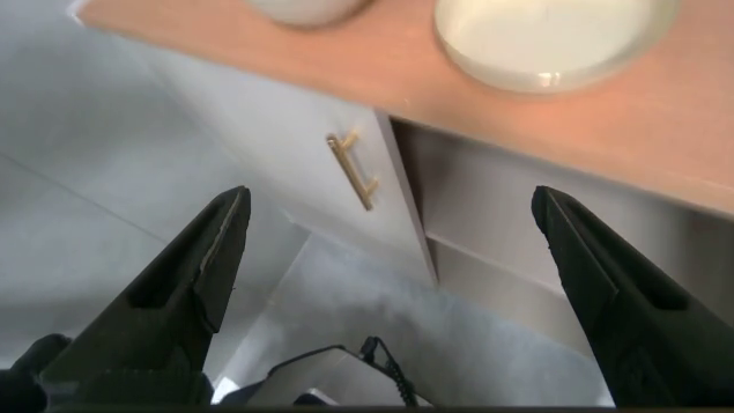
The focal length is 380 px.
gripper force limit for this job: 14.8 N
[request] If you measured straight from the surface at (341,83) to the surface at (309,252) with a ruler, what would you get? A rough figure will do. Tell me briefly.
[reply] About 858 mm apart.
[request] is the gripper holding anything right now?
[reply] no, its jaws are open and there's nothing between them.
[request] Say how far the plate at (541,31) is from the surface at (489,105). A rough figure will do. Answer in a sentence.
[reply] That's roughly 74 mm.
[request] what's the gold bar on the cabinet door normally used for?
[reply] pulling the door open
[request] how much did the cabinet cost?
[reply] i can't tell the cabinet's price from a photo.
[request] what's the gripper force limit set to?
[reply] the gripper force limit is 14.8 N.
